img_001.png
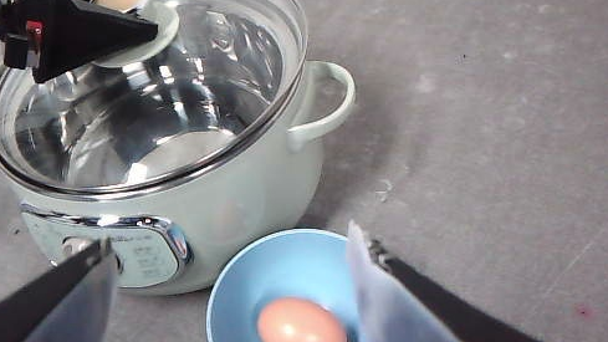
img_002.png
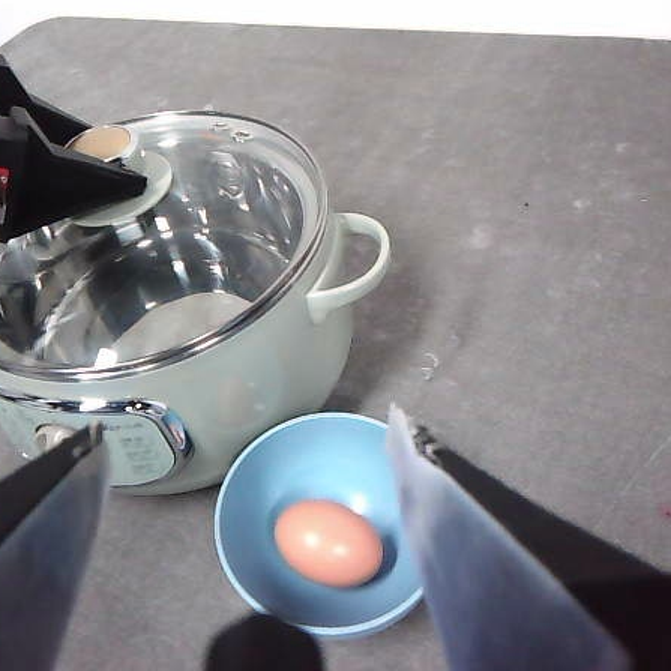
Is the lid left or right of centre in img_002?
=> left
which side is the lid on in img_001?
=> left
